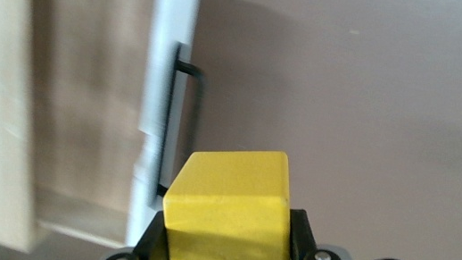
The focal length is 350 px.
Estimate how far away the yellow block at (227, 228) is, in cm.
14.3
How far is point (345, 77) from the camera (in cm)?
48.1
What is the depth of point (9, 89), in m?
0.328
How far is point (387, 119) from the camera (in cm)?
48.8
